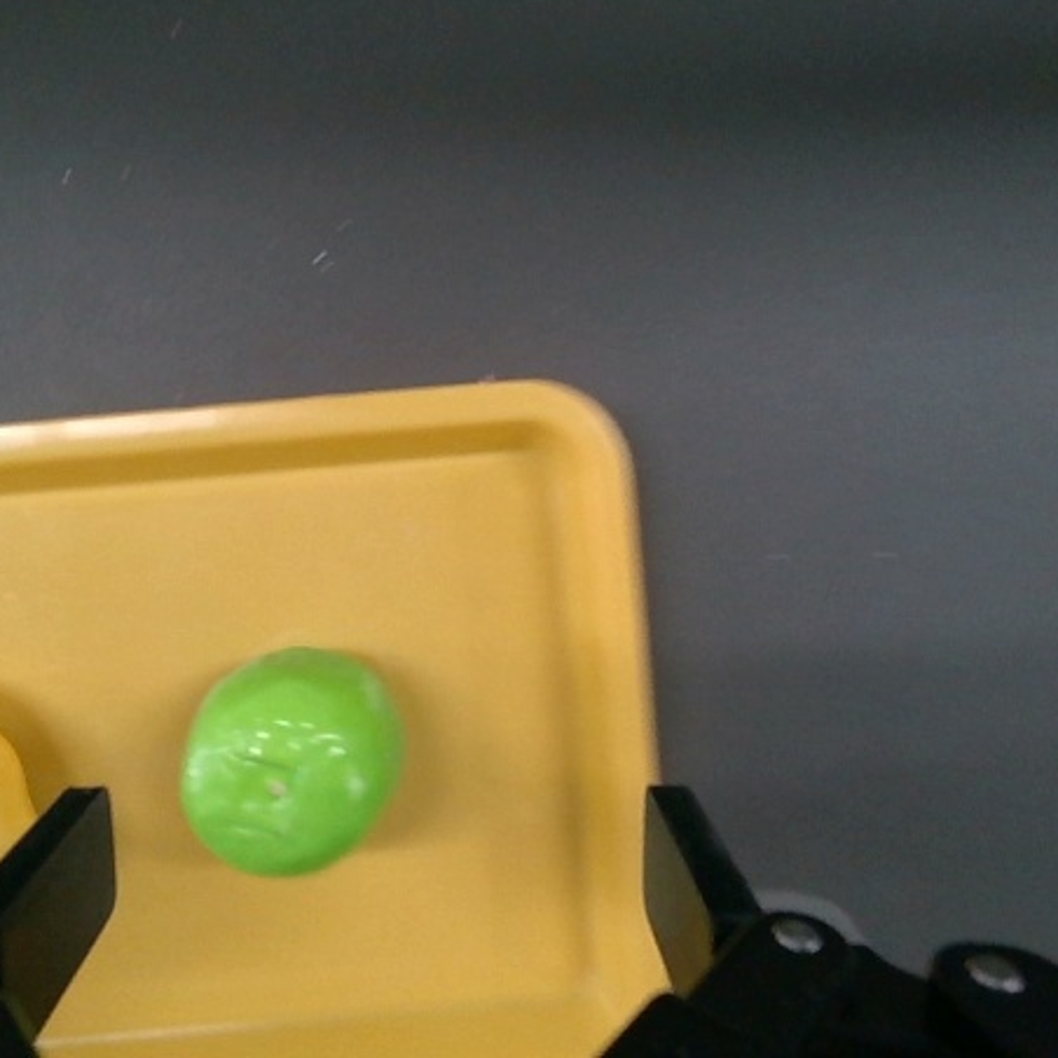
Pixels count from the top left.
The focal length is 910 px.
- From the camera, how far is the green apple located at 296,761? Tell me briefly.
- Estimated at 28.1 cm.
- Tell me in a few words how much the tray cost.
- Can't tell from the photo.
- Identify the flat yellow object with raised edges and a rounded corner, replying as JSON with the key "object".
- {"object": "tray"}
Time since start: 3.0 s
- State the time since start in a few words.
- 3.0 s
- Could you tell me the width of the green apple located at 296,761? Tell me briefly.
- Approximately 6.9 cm.
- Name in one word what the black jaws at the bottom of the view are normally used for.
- Gripping
